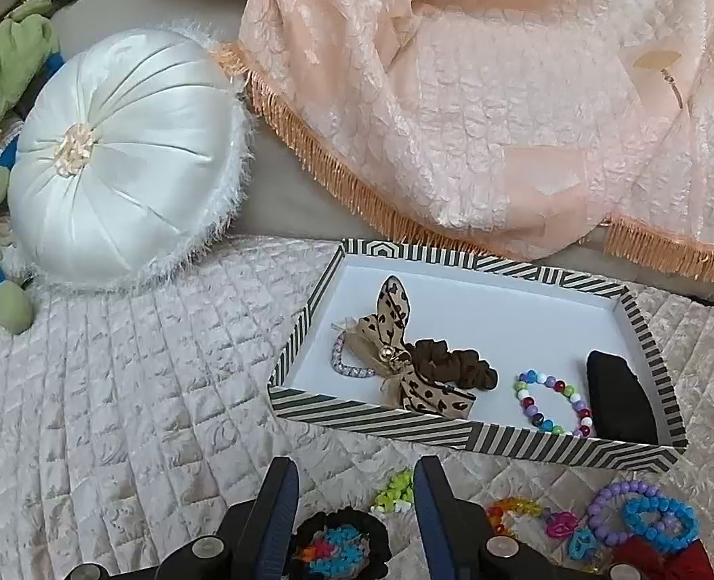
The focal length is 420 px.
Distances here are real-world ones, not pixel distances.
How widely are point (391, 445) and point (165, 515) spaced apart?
0.17 meters

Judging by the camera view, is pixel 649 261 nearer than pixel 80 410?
No

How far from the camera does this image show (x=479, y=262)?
0.44m

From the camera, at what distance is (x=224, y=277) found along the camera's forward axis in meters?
0.48

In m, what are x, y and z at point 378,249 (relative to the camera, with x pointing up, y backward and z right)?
(0.045, -0.459, 0.023)

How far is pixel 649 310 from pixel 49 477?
0.65 m

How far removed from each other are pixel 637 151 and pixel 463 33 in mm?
261

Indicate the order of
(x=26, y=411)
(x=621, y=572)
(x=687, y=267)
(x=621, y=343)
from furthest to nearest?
(x=687, y=267), (x=621, y=343), (x=26, y=411), (x=621, y=572)

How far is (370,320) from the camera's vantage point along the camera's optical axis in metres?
0.35

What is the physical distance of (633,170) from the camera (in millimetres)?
398

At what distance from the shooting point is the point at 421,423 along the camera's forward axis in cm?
26.7

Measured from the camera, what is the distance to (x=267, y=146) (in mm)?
539

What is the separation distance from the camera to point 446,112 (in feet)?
1.53

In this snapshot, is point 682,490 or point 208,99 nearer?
point 682,490

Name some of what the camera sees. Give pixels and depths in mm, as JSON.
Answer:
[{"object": "black crochet scrunchie", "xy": [339, 554], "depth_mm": 208}, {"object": "bed", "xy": [87, 422], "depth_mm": 292}]

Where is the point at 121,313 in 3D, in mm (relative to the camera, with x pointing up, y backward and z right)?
(-17, -425, -270)

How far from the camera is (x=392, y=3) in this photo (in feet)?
1.32

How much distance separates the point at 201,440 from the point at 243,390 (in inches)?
2.32
